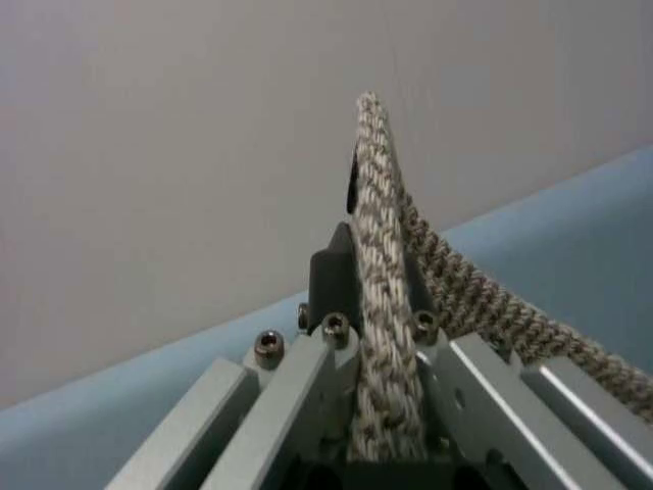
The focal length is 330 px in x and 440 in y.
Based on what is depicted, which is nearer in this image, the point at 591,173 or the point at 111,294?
the point at 591,173

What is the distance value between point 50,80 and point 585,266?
994 mm

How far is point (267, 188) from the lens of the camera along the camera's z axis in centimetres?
66.4

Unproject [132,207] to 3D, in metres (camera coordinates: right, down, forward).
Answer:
(-0.394, -0.061, 0.677)

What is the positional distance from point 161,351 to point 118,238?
199 millimetres

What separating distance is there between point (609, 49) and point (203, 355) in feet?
2.83

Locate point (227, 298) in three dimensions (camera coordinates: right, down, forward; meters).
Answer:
(-0.203, 0.081, 0.697)

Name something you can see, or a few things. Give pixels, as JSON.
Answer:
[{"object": "knit fabric", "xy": [383, 307]}]

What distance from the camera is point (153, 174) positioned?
66.5 cm

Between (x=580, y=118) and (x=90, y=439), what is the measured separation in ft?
3.37

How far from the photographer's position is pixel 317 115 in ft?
2.11

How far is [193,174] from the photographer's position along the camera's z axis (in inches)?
26.11

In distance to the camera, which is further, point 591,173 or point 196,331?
point 196,331

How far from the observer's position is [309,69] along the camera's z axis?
629 mm

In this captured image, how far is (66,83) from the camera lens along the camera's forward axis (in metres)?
0.64

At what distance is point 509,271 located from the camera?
20.70 inches

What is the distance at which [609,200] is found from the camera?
510 millimetres
